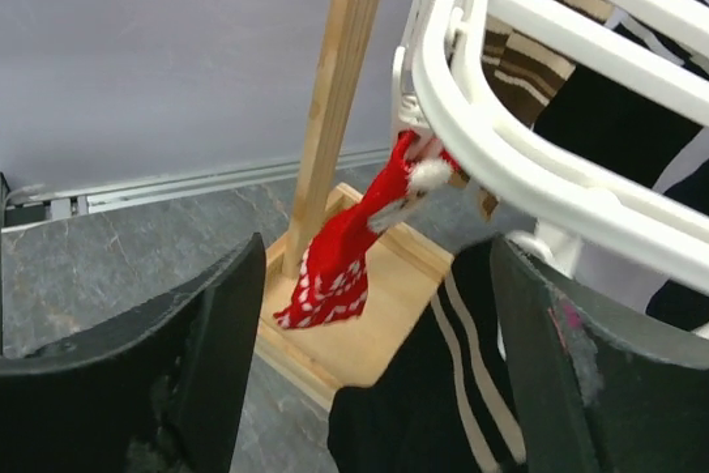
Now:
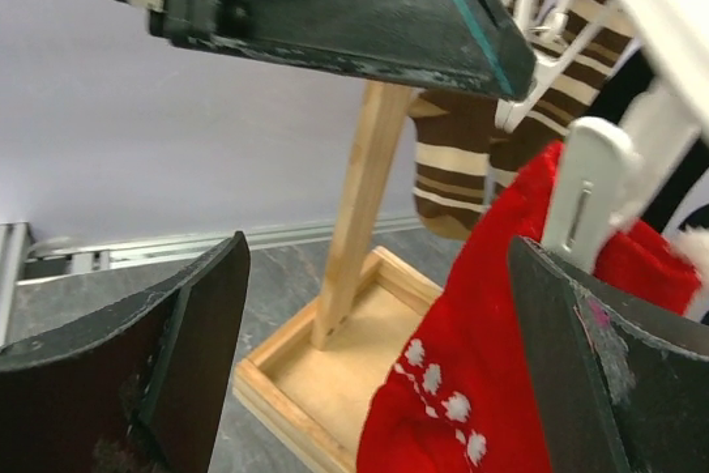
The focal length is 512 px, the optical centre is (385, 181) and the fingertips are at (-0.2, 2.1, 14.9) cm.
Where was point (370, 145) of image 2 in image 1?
[327, 103]
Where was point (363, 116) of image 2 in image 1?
[320, 77]
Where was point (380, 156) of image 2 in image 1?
[337, 112]
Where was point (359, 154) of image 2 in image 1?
[318, 111]
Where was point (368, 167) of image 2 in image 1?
[327, 123]
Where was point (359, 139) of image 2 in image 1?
[317, 97]
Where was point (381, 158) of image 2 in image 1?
[338, 114]
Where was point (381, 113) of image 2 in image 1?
[337, 75]
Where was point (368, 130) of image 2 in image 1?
[325, 90]
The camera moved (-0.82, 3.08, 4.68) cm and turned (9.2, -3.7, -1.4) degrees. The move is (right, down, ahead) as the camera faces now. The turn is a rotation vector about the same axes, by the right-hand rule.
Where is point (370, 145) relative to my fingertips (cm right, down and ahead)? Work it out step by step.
Same point in image 1: (327, 103)
Lens distortion: small
Corrected for the turn = (327, 103) rotated by (-9.2, 3.7, 1.4) degrees = (362, 185)
Shift in y = 185 - 145 = 40 px
Pixels from centre = 185 - 181 = 4 px
Depth = (focal length · move down - pixels from centre · move ahead) / shift = (512 · 3.08 - 4 · 4.68) / 40 = (1576.96 - 18.72) / 40 = 1558.24 / 40 = 39.0 cm
Right of the camera = (x - centre x) · depth / focal length = (370 - 385) · 39.0 / 512 = -1.1 cm
Down from the camera = (y - centre y) · depth / focal length = (145 - 181) · 39.0 / 512 = -2.7 cm
From the fingertips = (right, down, depth) - fingertips = (-1.1, -2.7, 39.0) - (-0.2, 2.1, 14.9) = (-0.9, -4.8, 24.1) cm
Between the fingers? no
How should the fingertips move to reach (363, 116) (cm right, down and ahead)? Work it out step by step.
Same point in image 1: (320, 77)
Lens distortion: small
Corrected for the turn = (320, 77) rotated by (-9.2, 3.7, 1.4) degrees = (356, 160)
Shift in y = 160 - 116 = 44 px
Pixels from centre = 160 - 181 = -21 px
Depth = (focal length · move down - pixels from centre · move ahead) / shift = (512 · 3.08 - (-21) · 4.68) / 44 = (1576.96 - (-98.28)) / 44 = 1675.24 / 44 = 38.1 cm
Right of the camera = (x - centre x) · depth / focal length = (363 - 385) · 38.1 / 512 = -1.6 cm
Down from the camera = (y - centre y) · depth / focal length = (116 - 181) · 38.1 / 512 = -4.8 cm
From the fingertips = (right, down, depth) - fingertips = (-1.6, -4.8, 38.1) - (-0.2, 2.1, 14.9) = (-1.4, -6.9, 23.2) cm
Between the fingers? no
